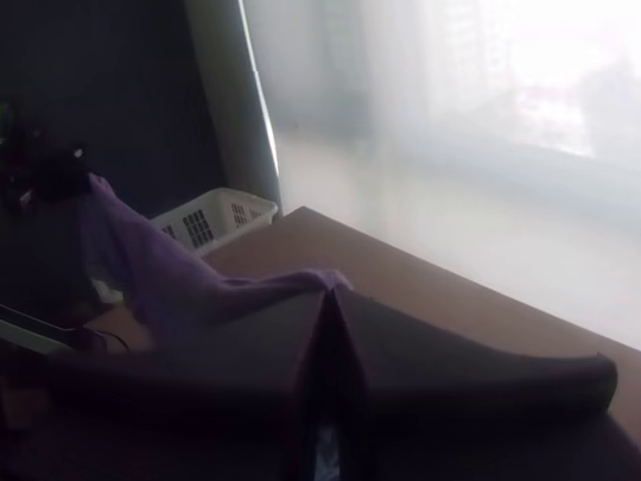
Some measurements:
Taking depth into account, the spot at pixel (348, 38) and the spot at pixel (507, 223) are 0.588 meters apart.
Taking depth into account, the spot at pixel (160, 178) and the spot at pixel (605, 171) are 1.748 meters apart.
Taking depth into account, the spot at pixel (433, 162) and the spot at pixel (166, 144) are 1.315 meters apart.
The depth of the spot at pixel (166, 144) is 1.752 meters.
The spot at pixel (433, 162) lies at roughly 0.907 meters from the camera.
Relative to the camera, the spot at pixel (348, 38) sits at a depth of 0.923 meters.
